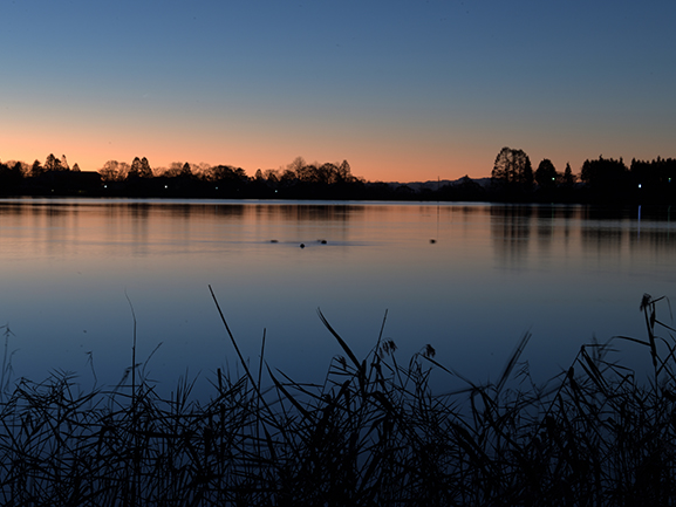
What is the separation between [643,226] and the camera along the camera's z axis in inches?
1847

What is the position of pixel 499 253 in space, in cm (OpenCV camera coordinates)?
(705, 0, 2781)

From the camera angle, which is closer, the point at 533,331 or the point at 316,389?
the point at 316,389

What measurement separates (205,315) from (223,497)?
329 inches

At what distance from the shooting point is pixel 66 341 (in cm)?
1065

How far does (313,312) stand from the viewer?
13.9 meters

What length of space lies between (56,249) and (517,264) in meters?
18.9

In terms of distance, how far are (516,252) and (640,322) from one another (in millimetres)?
15465

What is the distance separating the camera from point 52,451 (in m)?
5.13

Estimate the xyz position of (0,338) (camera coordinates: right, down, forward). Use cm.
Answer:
(-577, 146, 1070)

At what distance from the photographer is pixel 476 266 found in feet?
76.5

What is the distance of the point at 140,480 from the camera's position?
15.3 ft

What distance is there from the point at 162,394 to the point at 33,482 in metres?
3.07

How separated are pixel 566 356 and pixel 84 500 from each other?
784 centimetres

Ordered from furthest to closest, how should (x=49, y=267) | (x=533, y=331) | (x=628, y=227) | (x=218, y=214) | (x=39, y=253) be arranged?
(x=218, y=214) > (x=628, y=227) > (x=39, y=253) > (x=49, y=267) > (x=533, y=331)

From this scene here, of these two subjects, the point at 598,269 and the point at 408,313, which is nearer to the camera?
the point at 408,313

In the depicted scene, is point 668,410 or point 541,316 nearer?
point 668,410

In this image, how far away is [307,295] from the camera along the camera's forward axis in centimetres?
1614

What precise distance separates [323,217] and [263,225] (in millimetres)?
19076

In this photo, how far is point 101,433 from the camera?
4551 millimetres

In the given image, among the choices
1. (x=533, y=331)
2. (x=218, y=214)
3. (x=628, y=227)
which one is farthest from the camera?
(x=218, y=214)

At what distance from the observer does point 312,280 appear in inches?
749

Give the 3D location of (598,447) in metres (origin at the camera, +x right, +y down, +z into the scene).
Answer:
(2.21, 1.66, 5.44)
